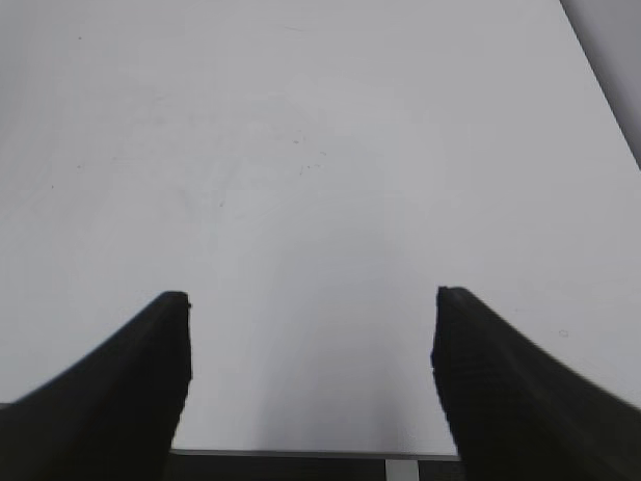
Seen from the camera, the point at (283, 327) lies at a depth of 14.4 in.
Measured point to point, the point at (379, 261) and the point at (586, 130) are 10.3 in apart.
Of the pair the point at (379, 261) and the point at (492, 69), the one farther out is the point at (492, 69).
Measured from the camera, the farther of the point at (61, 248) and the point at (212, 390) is the point at (61, 248).
